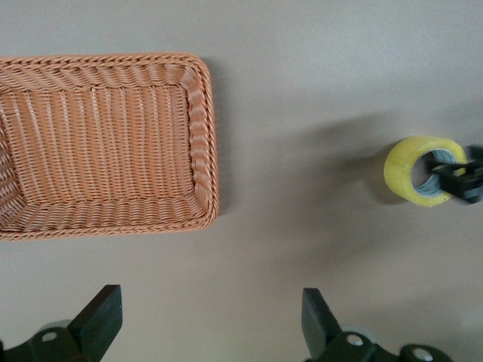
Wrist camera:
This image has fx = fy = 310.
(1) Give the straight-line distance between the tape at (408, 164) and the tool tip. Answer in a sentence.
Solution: I'd put it at 43.4 centimetres.
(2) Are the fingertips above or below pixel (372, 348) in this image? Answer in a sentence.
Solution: The fingertips appear above pixel (372, 348) in the image.
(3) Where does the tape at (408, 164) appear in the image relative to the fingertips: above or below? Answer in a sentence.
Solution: In the image, the tape at (408, 164) is above the fingertips.
